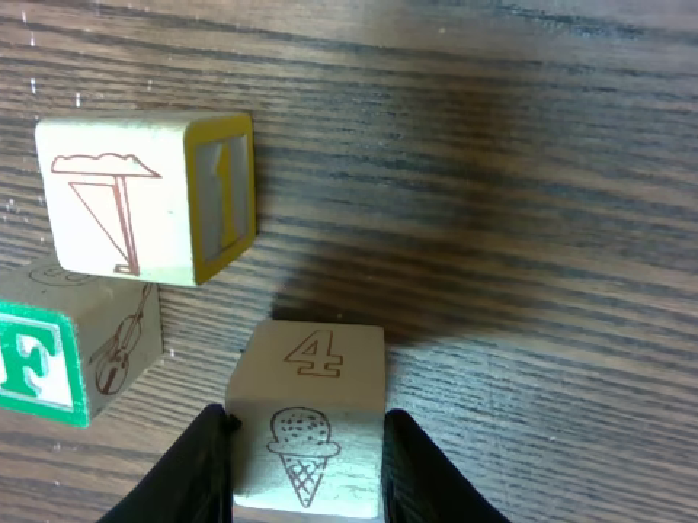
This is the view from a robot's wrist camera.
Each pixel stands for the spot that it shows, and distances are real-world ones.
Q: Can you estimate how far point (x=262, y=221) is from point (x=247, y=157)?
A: 0.016 meters
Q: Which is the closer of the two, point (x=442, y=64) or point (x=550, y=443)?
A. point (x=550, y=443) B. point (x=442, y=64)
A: B. point (x=442, y=64)
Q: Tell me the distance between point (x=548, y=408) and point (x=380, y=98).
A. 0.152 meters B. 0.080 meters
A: B. 0.080 meters
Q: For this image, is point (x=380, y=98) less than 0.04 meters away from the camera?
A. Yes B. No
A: B. No
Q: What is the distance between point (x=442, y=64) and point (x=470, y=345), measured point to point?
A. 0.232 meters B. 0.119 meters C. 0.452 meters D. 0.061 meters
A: D. 0.061 meters
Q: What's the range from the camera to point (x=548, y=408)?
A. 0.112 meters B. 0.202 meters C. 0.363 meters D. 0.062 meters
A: A. 0.112 meters
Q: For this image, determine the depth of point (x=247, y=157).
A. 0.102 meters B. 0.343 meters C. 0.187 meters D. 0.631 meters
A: A. 0.102 meters
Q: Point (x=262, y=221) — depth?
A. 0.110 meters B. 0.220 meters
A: A. 0.110 meters
